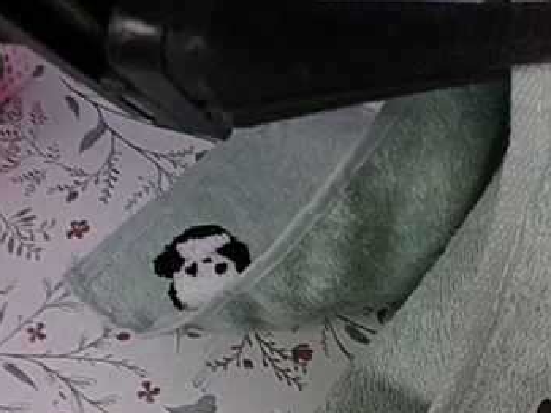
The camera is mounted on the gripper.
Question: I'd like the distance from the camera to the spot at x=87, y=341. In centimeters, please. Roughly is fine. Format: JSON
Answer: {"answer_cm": 30}

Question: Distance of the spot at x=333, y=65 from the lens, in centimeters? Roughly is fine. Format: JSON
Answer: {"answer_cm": 8}

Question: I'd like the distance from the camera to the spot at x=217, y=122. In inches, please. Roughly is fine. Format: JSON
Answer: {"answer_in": 4}

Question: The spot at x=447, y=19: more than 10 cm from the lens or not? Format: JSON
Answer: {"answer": false}

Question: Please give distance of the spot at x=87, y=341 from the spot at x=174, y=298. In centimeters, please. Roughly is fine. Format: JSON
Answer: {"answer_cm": 6}

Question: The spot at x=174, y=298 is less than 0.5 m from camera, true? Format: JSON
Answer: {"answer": true}

